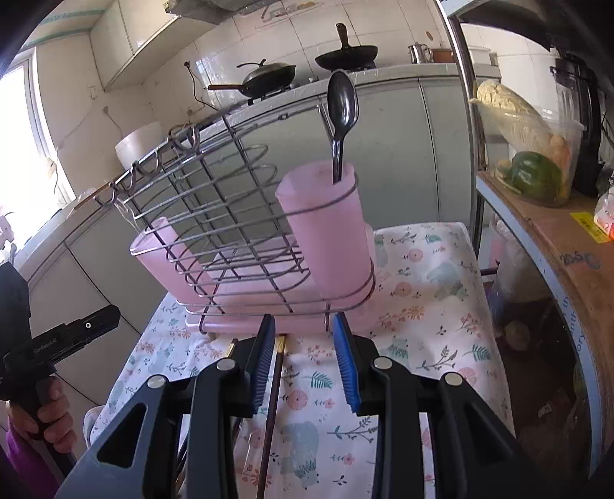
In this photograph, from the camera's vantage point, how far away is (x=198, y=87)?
119.3cm

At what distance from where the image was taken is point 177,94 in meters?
1.225

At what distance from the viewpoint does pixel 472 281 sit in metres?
0.221

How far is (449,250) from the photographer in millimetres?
261

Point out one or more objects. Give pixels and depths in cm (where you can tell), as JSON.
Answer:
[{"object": "window", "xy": [18, 126]}, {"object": "light countertop", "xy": [403, 71], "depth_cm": 59.0}]

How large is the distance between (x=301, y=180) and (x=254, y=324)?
0.553ft

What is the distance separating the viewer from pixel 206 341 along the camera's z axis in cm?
30.6

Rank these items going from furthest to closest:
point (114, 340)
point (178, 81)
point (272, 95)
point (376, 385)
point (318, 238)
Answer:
point (178, 81), point (272, 95), point (114, 340), point (318, 238), point (376, 385)

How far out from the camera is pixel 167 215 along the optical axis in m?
0.959

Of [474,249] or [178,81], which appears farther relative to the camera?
[178,81]

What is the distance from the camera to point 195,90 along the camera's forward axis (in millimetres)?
1204

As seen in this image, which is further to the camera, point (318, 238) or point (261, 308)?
point (261, 308)

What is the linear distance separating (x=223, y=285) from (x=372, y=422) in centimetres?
25.9

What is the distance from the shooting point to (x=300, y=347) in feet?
0.835

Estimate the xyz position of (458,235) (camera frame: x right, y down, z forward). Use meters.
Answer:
(0.216, -0.037, 0.284)

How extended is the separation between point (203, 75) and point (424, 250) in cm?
173.7

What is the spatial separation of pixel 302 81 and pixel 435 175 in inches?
37.55

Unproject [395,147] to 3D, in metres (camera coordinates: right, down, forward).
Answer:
(0.352, -0.447, 0.808)
